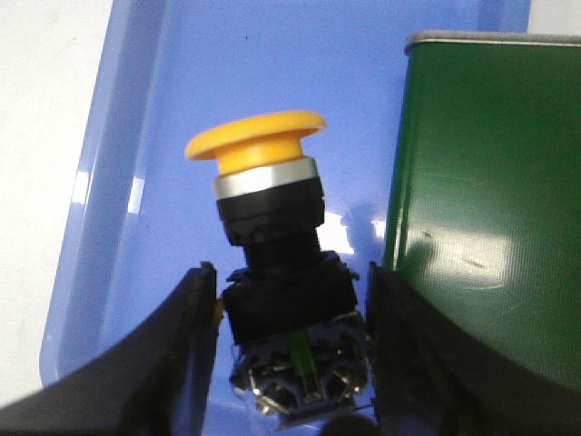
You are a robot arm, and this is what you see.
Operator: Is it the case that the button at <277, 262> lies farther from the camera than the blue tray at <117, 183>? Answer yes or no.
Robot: no
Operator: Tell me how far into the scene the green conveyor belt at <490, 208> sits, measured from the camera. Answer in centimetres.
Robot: 20.4
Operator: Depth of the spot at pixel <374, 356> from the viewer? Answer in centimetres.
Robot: 11.7
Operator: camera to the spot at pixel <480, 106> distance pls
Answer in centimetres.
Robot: 20.8
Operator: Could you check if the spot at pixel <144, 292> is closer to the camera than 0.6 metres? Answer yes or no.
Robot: yes
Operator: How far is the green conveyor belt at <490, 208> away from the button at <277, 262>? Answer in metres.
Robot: 0.131
